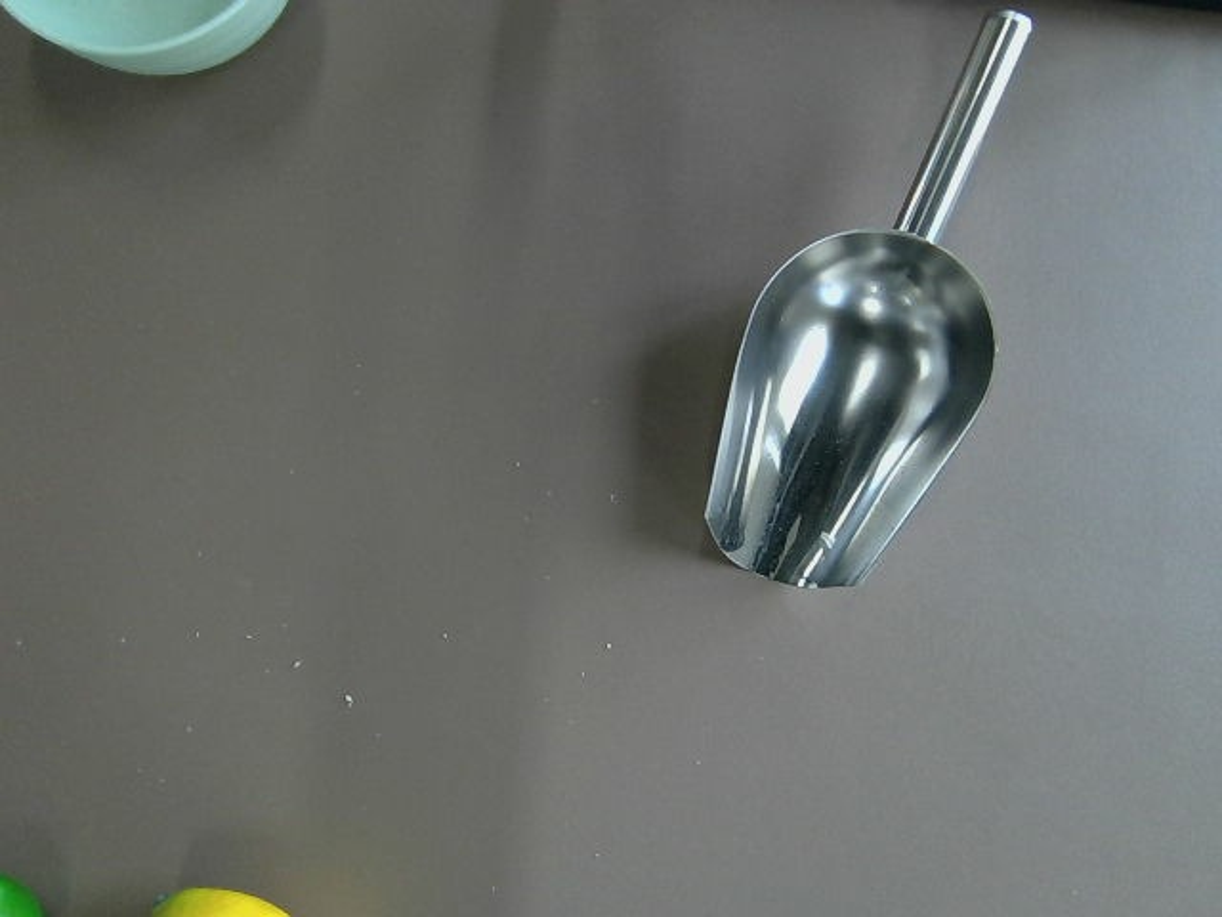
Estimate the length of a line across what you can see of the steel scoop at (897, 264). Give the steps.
Real size ~ 25.2 cm
Edge pixels: (791, 584), (970, 47)
Apparent size = sqrt((970 - 791)**2 + (584 - 47)**2) = 566 px
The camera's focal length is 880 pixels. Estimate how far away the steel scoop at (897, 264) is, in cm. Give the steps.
Depth = focal length * real size / apparent size = 880 * 25.2 / 566 = 39.2 cm
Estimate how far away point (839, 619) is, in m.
0.375
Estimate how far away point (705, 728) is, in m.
0.373
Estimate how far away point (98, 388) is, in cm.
39.0
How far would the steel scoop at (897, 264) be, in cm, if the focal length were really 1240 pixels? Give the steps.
Depth = focal length * real size / apparent size = 1240 * 25.2 / 566 = 55.2 cm
